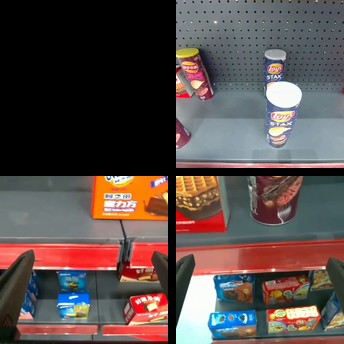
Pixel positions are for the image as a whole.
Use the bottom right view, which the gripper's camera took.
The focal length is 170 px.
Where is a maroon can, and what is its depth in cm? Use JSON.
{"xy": [275, 200], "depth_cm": 21.2}
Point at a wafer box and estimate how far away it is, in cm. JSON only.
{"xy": [185, 202], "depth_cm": 20.3}
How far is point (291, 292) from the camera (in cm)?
58.7
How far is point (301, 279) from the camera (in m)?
0.581
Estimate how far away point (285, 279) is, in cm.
58.5
